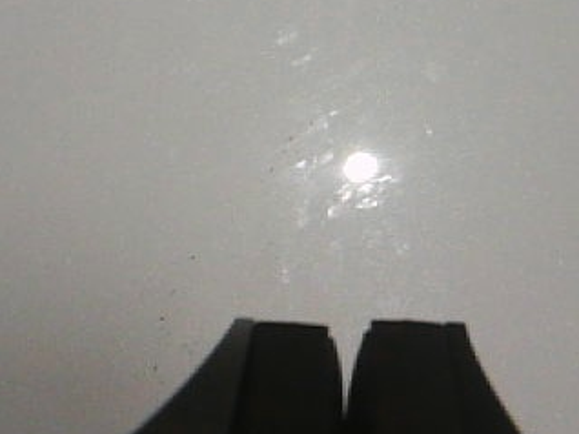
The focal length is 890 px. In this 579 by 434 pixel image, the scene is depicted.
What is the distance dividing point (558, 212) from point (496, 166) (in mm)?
33

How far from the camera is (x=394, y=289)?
0.37 m

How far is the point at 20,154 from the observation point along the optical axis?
437 millimetres

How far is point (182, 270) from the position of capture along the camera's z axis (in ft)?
1.29

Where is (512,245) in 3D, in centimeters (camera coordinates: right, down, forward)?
(9.2, 1.2, 36.4)

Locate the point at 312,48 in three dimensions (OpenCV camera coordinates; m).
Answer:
(0.011, -0.081, 0.428)

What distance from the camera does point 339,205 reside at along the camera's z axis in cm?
38.9

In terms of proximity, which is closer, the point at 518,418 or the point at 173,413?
the point at 173,413

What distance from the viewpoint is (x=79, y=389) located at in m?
0.38

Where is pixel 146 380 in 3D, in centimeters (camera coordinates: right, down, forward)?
(-5.8, 6.6, 37.4)

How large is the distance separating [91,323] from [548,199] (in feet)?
0.66

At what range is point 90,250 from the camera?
40.6 cm

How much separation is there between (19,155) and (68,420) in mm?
133

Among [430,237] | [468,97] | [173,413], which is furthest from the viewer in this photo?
[468,97]

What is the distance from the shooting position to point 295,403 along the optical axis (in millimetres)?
99

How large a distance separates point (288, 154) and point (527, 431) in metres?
0.16

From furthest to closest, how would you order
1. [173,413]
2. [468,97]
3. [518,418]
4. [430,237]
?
[468,97]
[430,237]
[518,418]
[173,413]

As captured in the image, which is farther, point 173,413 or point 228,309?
point 228,309

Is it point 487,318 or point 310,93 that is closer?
point 487,318

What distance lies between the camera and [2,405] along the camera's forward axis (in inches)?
15.08

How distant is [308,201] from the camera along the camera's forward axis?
393 mm

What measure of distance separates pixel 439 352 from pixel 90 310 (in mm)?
303
